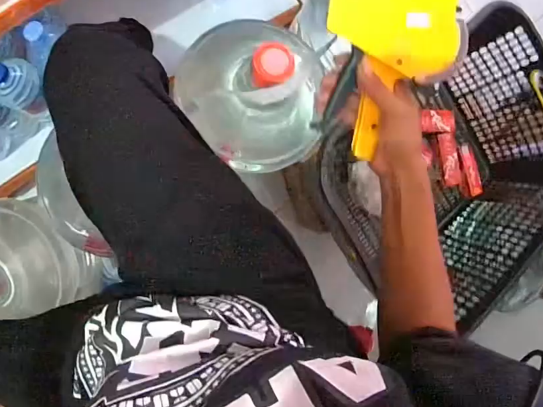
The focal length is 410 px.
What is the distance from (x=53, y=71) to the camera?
39.9 cm

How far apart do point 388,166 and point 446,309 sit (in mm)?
158

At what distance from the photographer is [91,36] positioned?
0.42 metres

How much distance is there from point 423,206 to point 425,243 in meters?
0.04

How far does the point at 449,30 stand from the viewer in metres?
0.32

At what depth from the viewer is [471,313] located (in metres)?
0.65

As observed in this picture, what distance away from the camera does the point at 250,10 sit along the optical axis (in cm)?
88.5

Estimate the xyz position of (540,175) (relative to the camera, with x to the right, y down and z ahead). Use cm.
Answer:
(62.0, -3.4, 77.9)

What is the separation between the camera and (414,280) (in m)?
0.38

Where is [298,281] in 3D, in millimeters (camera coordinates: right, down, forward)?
(35, 98, 509)

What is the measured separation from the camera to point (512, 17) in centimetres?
62.6

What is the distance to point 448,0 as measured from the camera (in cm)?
31.1

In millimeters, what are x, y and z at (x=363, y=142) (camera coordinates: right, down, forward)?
(90, -56, 383)

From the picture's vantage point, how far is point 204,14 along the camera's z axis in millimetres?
887
